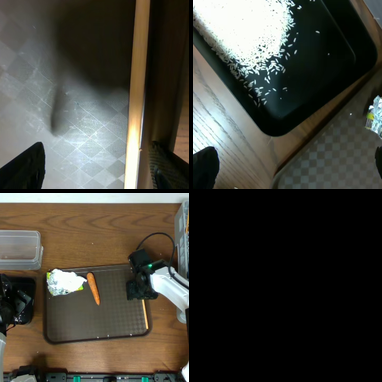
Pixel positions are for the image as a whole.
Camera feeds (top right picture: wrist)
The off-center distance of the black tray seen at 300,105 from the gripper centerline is 7 millimeters to the right.
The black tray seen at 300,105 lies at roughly 252 millimeters from the camera.
